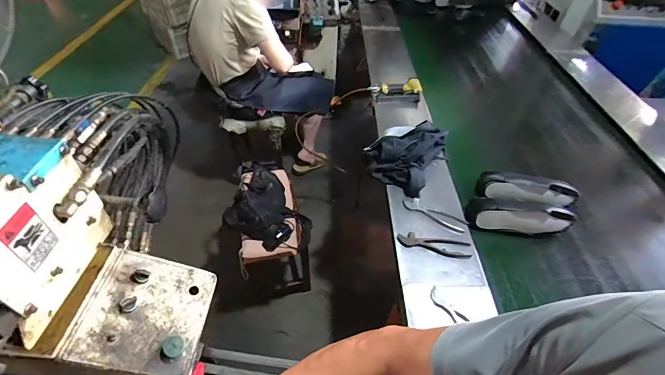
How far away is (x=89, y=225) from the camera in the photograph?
555 mm

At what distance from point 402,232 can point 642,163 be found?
1044 millimetres

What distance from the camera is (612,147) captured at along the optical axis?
1337 mm

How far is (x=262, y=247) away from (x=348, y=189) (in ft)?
2.42

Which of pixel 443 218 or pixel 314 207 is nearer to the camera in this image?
pixel 443 218

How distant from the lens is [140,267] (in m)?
0.74

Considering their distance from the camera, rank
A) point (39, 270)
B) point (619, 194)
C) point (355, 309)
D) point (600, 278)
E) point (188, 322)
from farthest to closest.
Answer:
point (355, 309), point (619, 194), point (600, 278), point (188, 322), point (39, 270)

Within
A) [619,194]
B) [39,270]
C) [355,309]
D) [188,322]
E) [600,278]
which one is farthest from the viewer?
[355,309]

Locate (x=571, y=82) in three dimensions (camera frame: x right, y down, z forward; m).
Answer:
(1.115, -0.488, 1.586)

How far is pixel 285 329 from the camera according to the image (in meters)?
1.45

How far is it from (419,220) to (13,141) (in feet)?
2.94

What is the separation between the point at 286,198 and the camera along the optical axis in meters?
1.39

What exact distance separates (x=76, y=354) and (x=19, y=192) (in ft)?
1.13

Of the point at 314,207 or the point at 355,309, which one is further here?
the point at 314,207

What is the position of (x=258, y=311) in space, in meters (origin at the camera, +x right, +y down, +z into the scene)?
(-0.320, 0.533, 1.461)

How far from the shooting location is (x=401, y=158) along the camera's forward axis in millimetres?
1072

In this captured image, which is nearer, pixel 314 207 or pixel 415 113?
pixel 415 113

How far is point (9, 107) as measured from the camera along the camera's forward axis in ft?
1.52

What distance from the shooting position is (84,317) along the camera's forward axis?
0.65 m

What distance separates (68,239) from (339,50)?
2249 mm

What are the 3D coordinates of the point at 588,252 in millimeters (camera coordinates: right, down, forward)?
(756, 192, 1004)

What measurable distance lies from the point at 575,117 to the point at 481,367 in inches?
58.02

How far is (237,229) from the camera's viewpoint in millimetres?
1230
